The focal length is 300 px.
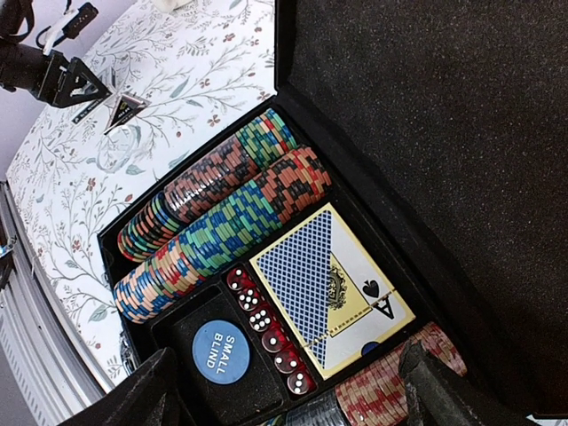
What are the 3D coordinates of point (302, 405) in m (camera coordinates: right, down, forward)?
(0.010, 0.118, 0.157)

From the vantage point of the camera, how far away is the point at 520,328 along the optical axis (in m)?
0.12

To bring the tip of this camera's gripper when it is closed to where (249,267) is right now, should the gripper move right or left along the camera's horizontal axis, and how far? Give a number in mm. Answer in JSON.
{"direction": "left", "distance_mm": 25}

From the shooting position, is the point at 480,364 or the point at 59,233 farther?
the point at 59,233

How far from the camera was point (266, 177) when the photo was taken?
0.19 metres

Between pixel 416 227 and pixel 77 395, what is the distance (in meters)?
0.36

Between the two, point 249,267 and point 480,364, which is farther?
point 249,267

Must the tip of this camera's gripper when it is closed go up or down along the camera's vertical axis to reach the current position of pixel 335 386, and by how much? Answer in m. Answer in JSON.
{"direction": "down", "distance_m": 0.050}

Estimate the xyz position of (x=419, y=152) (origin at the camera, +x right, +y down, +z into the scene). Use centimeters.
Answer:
(7.0, -3.1, 14.5)

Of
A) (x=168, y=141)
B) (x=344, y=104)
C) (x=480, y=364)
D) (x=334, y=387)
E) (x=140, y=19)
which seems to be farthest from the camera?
(x=140, y=19)

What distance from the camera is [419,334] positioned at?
148 mm

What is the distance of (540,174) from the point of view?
0.09m

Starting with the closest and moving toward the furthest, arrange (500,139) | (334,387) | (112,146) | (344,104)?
(500,139) < (334,387) < (344,104) < (112,146)

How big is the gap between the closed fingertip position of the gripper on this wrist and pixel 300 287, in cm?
8.7

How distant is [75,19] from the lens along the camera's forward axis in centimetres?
27.5

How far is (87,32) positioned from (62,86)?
38.6 centimetres

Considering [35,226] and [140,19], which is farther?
[140,19]

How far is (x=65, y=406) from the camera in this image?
226mm

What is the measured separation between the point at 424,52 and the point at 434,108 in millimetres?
26

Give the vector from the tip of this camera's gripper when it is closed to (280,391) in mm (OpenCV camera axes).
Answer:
(-5, 62, 75)

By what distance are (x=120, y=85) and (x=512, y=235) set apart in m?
0.48

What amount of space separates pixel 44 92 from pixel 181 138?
205mm

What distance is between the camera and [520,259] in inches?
4.33

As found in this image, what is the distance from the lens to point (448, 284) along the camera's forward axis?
145 millimetres

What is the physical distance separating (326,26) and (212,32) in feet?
0.85

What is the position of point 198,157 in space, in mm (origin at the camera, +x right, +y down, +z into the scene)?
(-70, -43, 233)

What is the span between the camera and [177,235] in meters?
0.20
